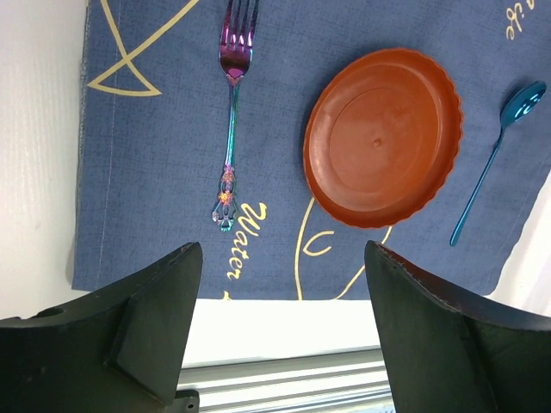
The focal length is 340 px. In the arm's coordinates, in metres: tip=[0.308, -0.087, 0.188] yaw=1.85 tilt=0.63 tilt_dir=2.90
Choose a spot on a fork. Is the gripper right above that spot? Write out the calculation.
Fork: at (236, 38)
Spot straight below the gripper: (219, 170)
Gap right in the picture ≈ 0.018 m
Gap up in the picture ≈ 0.107 m
Picture right, in the arm's axes = (cos(yaw), sin(yaw)) = (cos(1.85), sin(1.85)) = (-0.276, 0.961)
Picture up, in the arm's axes = (-sin(yaw), cos(yaw)) = (-0.961, -0.276)
Move = gap right × picture right + gap up × picture up = 0.018 × (-0.276, 0.961) + 0.107 × (-0.961, -0.276) = (-0.108, -0.012) m
Goal = tip + move = (0.308, -0.087) + (-0.108, -0.012) = (0.200, -0.099) m
Length of the move = √((-0.108)² + (-0.012)²) = 0.109 m
Lined up (within 0.02 m)? 0.109 ≥ 0.02, so no
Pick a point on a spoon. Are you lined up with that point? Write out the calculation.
Spoon: at (527, 98)
Spot straight below the gripper: (219, 170)
Gap right in the picture ≈ 0.336 m
Gap up in the picture ≈ 0.058 m
Picture right, in the arm's axes = (cos(yaw), sin(yaw)) = (cos(1.85), sin(1.85)) = (-0.276, 0.961)
Picture up, in the arm's axes = (-sin(yaw), cos(yaw)) = (-0.961, -0.276)
Move = gap right × picture right + gap up × picture up = 0.336 × (-0.276, 0.961) + 0.058 × (-0.961, -0.276) = (-0.148, 0.307) m
Goal = tip + move = (0.308, -0.087) + (-0.148, 0.307) = (0.160, 0.220) m
Length of the move = √((-0.148)² + 0.307²) = 0.341 m
Lined up (within 0.02 m)? 0.341 ≥ 0.02, so no
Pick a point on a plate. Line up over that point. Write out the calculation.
Plate: at (383, 135)
Spot straight below the gripper: (219, 170)
Gap right in the picture ≈ 0.165 m
Gap up in the picture ≈ 0.023 m
Picture right, in the arm's axes = (cos(yaw), sin(yaw)) = (cos(1.85), sin(1.85)) = (-0.276, 0.961)
Picture up, in the arm's axes = (-sin(yaw), cos(yaw)) = (-0.961, -0.276)
Move = gap right × picture right + gap up × picture up = 0.165 × (-0.276, 0.961) + 0.023 × (-0.961, -0.276) = (-0.068, 0.152) m
Goal = tip + move = (0.308, -0.087) + (-0.068, 0.152) = (0.240, 0.065) m
Length of the move = √((-0.068)² + 0.152²) = 0.167 m
Lined up already (within 0.02 m)? 0.167 ≥ 0.02, so no
